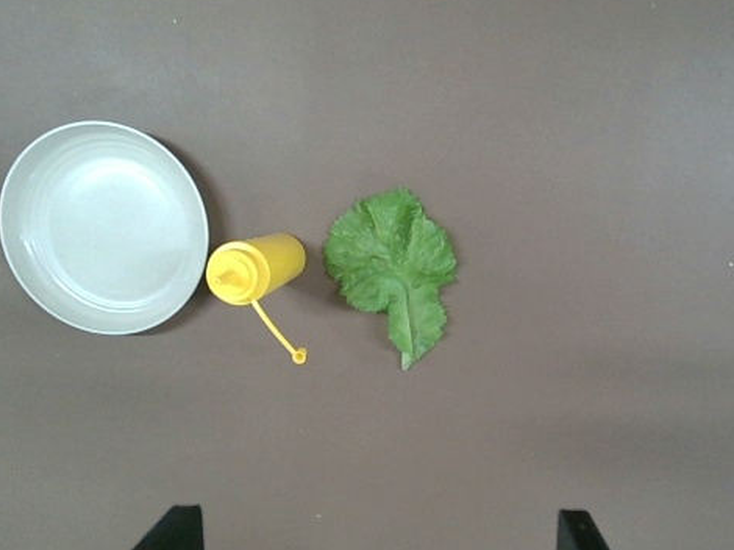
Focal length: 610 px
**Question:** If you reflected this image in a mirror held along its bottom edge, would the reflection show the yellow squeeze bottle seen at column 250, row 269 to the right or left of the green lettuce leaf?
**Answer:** left

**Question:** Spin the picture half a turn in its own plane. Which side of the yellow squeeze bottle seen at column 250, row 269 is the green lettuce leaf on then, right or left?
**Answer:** left

